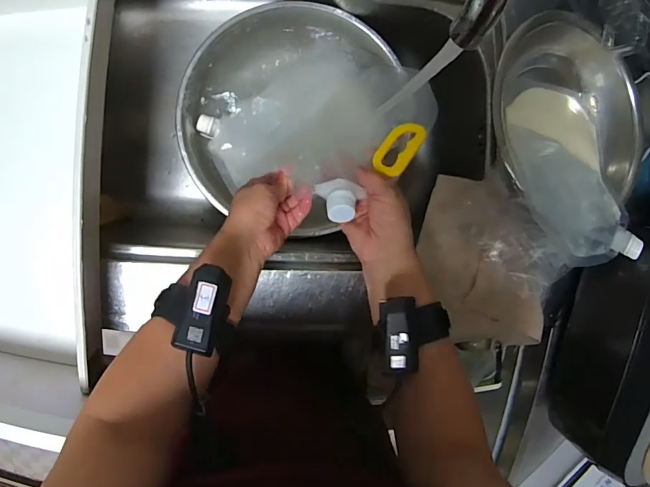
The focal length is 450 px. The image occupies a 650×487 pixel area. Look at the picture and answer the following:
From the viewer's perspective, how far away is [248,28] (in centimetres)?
53.7

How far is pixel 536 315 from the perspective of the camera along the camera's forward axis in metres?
0.536

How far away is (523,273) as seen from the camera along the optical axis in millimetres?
522

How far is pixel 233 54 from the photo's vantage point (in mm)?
564

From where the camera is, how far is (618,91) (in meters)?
0.471

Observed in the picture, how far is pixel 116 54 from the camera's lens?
23.95 inches

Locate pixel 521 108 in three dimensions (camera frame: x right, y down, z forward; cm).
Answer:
(24.9, -15.7, 49.4)

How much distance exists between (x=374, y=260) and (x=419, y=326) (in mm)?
91

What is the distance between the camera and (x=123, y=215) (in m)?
0.660

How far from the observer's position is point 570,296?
1.772 feet

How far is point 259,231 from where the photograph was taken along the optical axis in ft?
1.407

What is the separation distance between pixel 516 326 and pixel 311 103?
15.86 inches

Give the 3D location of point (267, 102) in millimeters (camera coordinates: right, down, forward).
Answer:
(-73, -184, 557)

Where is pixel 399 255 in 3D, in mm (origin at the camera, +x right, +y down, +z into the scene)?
(74, 13, 435)
